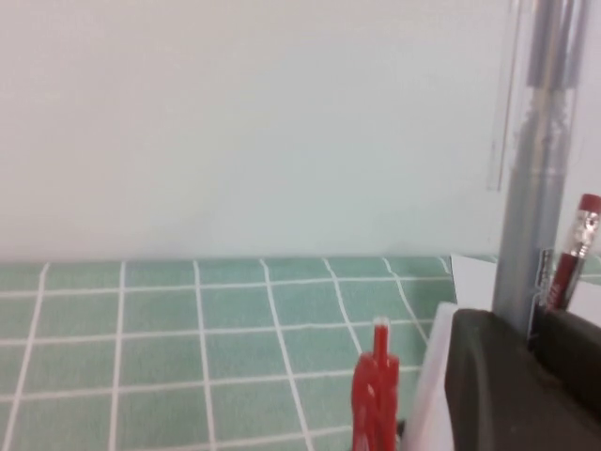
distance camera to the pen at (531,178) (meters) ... 0.104
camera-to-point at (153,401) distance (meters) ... 0.309
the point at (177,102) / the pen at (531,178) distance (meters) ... 0.291
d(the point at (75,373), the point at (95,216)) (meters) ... 0.120
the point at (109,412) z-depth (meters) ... 0.300
